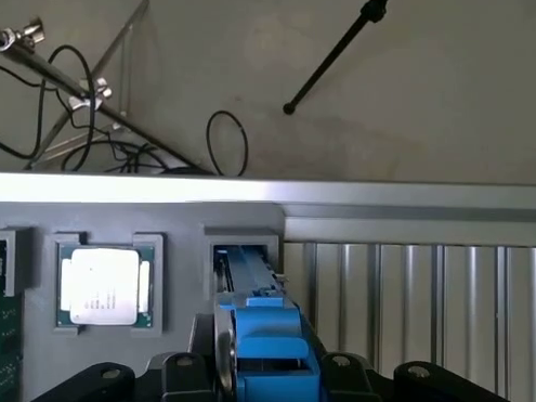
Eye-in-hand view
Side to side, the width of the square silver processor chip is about 4.3 cm.
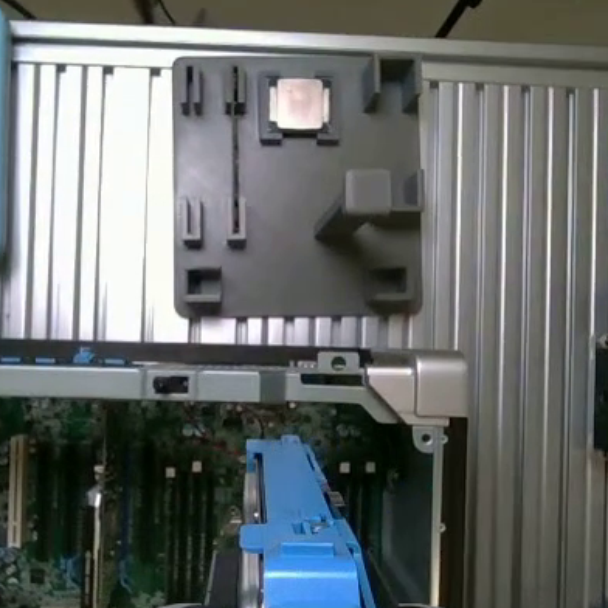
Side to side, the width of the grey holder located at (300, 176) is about 19.9 cm.
